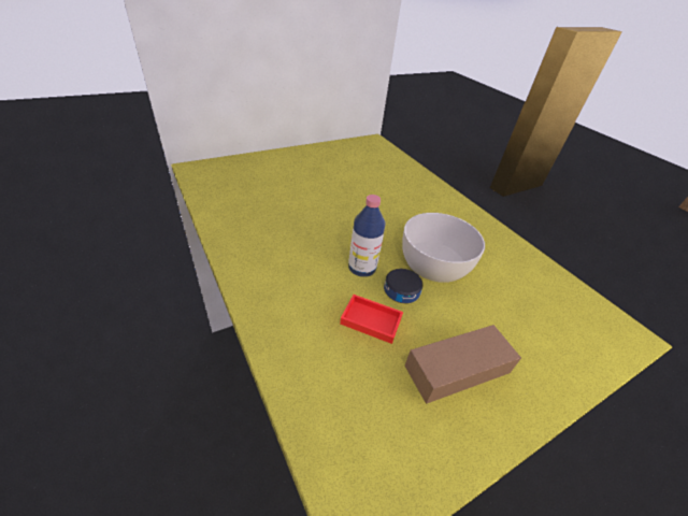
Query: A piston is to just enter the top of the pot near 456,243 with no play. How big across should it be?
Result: Around 18.7 centimeters
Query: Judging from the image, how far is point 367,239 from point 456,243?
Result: Around 30.4 centimeters
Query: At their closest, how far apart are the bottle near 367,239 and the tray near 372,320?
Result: Around 7.9 centimeters
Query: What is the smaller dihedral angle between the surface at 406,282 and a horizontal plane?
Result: Around 0 deg
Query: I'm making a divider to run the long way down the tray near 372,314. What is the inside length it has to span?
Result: Around 10.4 centimeters
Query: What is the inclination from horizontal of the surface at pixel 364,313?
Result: Around 0 deg
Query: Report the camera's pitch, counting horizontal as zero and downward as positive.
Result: Around 42 deg
